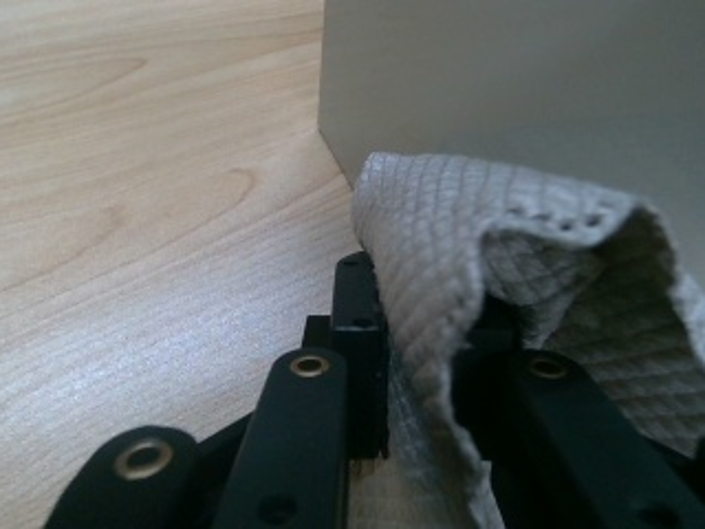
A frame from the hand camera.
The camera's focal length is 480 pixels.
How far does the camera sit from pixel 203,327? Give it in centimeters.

~13 cm

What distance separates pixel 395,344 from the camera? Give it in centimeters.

~8 cm

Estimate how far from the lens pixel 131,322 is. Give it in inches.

~5 in

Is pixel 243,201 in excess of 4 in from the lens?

yes

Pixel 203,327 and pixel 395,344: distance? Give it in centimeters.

~7 cm

